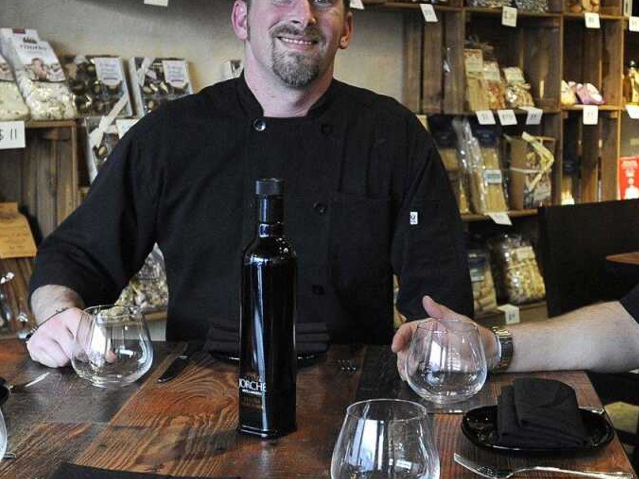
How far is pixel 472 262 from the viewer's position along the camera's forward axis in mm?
4323

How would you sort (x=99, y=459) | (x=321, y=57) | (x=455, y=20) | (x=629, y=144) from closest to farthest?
(x=99, y=459) < (x=321, y=57) < (x=455, y=20) < (x=629, y=144)

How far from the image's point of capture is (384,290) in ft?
8.29

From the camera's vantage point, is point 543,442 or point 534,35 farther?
point 534,35

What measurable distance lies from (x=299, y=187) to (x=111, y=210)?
0.39m

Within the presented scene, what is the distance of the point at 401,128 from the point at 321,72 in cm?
25

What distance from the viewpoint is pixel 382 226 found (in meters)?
2.49

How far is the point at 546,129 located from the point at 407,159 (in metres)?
2.30

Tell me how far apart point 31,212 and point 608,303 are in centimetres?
182

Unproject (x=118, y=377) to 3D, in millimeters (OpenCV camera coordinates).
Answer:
(-288, 198, 1705)

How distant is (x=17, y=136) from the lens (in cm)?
305

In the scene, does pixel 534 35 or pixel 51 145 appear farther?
pixel 534 35

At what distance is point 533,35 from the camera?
4646mm

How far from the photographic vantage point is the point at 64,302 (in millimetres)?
2126

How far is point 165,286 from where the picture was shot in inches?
133

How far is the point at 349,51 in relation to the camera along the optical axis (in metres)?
4.20

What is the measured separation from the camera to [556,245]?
3260 mm

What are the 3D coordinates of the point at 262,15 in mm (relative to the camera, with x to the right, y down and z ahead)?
(-119, -472, 2411)

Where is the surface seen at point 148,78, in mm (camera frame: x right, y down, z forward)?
(-521, -495, 3545)

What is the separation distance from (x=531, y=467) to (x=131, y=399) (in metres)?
0.59

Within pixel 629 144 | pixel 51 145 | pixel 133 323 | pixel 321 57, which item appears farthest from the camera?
pixel 629 144

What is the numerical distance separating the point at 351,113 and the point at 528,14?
2.15 metres

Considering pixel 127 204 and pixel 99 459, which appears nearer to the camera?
pixel 99 459
